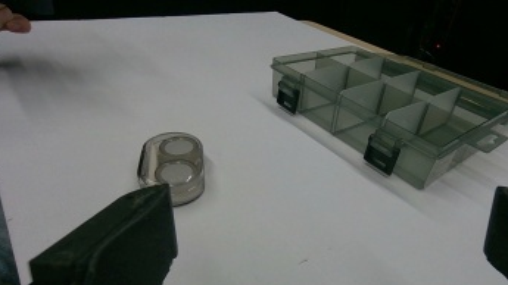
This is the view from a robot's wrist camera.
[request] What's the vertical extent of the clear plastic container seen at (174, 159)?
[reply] 1.9 cm
